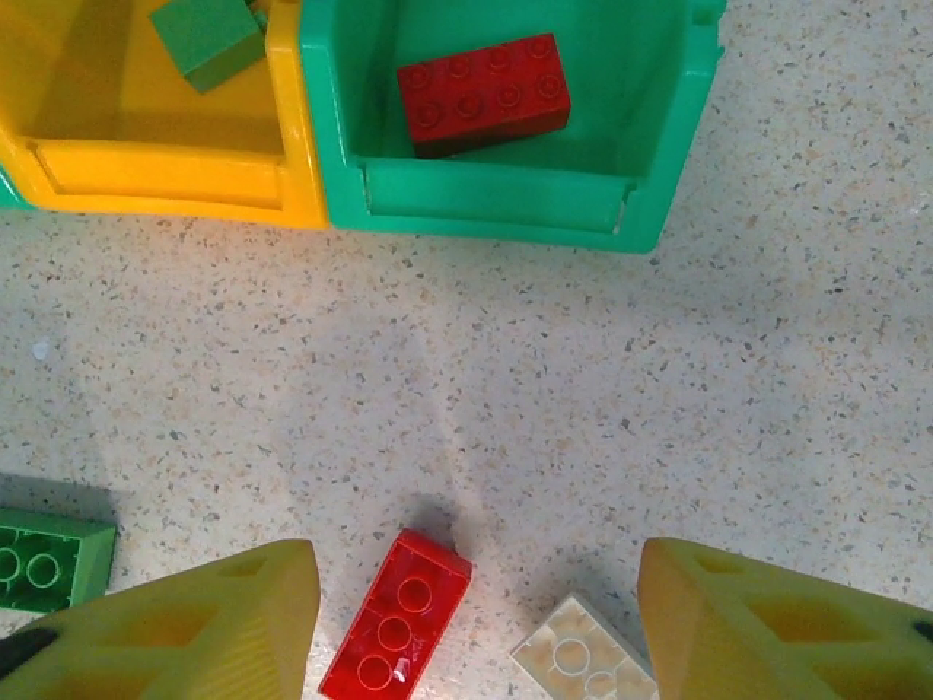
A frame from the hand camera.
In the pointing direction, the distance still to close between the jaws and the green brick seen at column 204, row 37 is 19.9 centimetres.
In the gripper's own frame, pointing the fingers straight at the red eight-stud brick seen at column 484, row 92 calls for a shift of 0.4 centimetres to the right and 6.6 centimetres up.
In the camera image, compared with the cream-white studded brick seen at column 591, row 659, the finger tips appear higher.
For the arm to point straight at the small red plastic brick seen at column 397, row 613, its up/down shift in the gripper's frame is 10.6 centimetres down.
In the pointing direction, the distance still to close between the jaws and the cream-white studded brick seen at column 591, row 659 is 6.7 centimetres.
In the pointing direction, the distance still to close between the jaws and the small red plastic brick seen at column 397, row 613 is 7.8 centimetres.
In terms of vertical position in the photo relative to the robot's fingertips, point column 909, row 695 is further down.
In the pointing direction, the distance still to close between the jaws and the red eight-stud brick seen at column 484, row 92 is 17.5 centimetres.
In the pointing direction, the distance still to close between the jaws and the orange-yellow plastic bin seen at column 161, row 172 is 14.9 centimetres.
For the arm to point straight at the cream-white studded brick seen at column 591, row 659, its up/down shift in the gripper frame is 11.7 centimetres down.
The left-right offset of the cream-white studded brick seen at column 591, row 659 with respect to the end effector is 4.3 centimetres to the right.
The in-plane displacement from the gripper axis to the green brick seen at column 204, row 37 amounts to 11.1 centimetres to the left and 8.7 centimetres up.
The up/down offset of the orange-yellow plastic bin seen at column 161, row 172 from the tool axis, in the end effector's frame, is 4.0 centimetres up.
